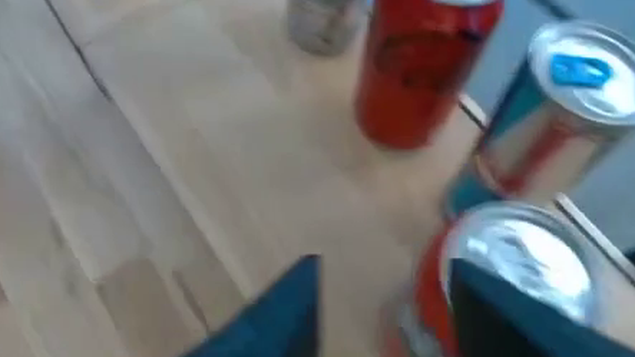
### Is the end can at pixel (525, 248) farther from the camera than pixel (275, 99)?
No

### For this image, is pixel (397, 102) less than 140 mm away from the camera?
No

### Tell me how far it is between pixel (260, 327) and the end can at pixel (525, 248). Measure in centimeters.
Close to 11.7 cm.

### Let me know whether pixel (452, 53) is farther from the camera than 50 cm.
No

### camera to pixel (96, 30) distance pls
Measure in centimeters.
Somewhere near 41.1 cm.

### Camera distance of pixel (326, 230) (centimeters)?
28.7 cm from the camera.

